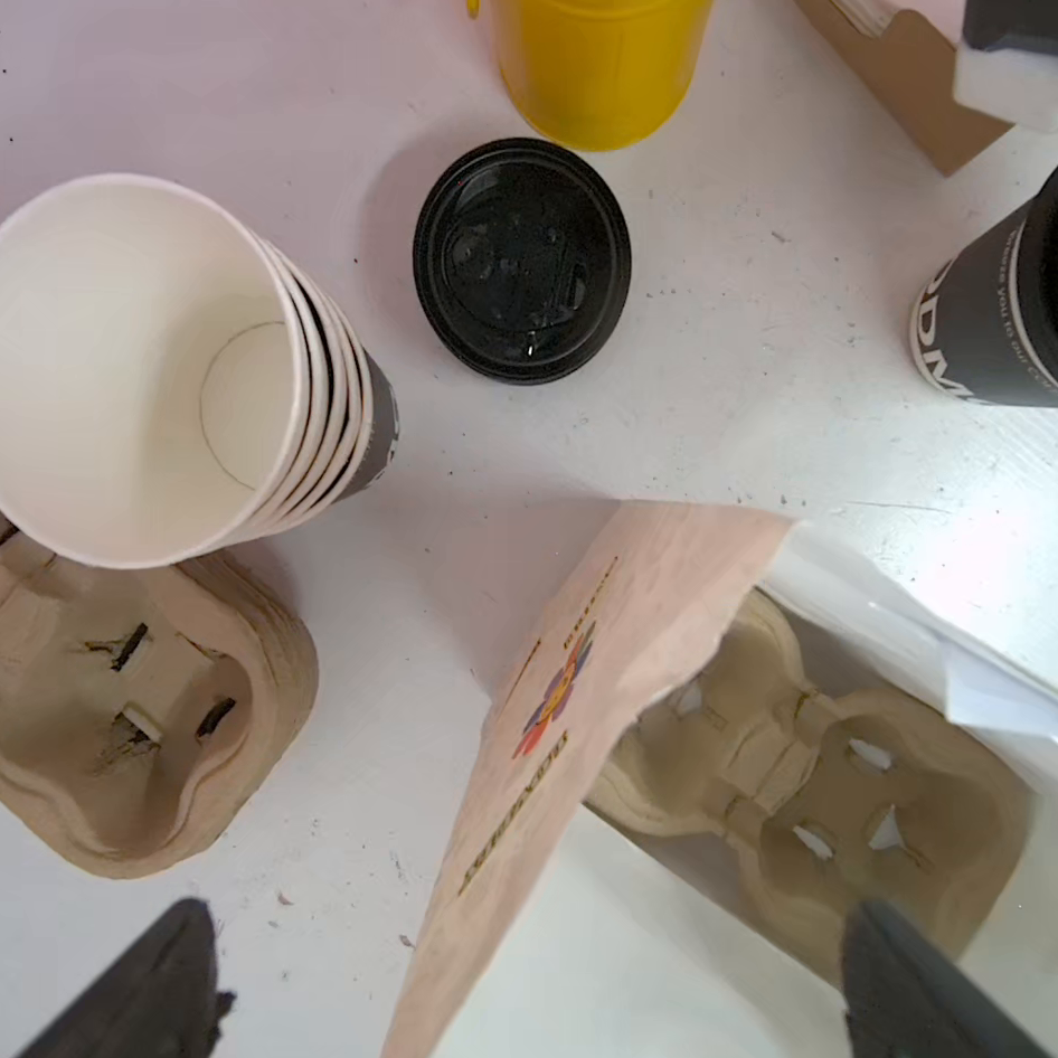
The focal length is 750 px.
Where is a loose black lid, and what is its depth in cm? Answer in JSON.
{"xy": [521, 258], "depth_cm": 32.4}
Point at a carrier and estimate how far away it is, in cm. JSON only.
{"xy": [799, 782], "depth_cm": 33.2}
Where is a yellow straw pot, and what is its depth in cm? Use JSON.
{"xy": [594, 38], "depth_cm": 27.0}
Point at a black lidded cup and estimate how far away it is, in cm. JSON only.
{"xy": [994, 318], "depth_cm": 26.5}
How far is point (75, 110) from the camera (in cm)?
35.9
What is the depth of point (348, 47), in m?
0.352
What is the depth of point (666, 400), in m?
0.352
